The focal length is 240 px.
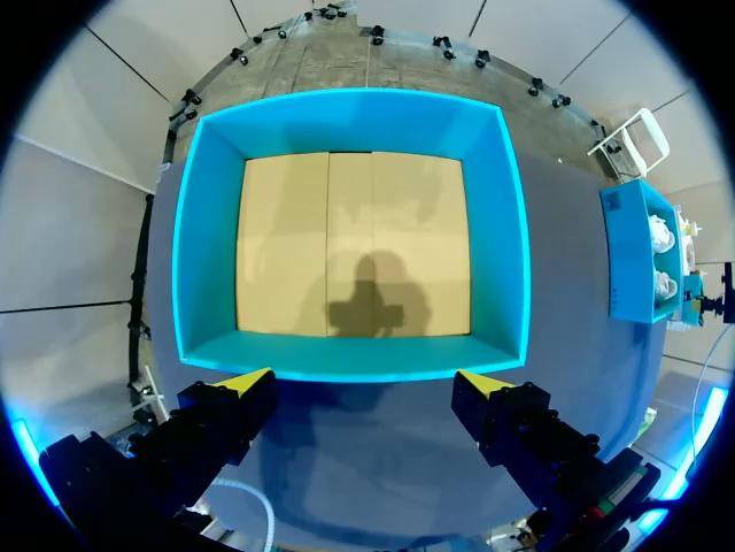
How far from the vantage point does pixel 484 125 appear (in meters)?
0.238

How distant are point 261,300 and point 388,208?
9.07 inches

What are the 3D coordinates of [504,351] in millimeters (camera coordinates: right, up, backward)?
(159, -79, -236)

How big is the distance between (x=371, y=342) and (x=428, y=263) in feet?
0.444

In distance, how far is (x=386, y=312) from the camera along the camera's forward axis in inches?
13.29

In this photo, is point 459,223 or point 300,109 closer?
point 300,109

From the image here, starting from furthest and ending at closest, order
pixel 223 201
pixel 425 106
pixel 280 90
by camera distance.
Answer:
1. pixel 280 90
2. pixel 223 201
3. pixel 425 106

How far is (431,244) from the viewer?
0.337 meters

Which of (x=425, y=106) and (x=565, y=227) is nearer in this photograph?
(x=425, y=106)

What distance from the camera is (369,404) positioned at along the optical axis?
1.125 feet

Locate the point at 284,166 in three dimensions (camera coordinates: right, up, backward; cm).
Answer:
(-12.7, 18.1, -33.5)

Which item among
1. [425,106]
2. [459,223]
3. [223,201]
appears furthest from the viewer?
[459,223]

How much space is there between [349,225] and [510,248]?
21.5 cm

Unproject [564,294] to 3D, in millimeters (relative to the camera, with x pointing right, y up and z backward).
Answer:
(376, -25, -346)

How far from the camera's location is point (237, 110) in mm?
209

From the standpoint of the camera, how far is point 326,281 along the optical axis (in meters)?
0.338

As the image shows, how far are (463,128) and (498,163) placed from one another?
7.3 cm

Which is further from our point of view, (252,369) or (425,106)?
(425,106)

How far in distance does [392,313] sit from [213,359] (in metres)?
0.238

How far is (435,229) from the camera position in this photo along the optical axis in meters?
0.337

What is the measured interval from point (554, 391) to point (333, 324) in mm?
460

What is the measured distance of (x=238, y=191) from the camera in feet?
1.069

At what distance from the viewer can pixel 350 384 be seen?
34.3 cm
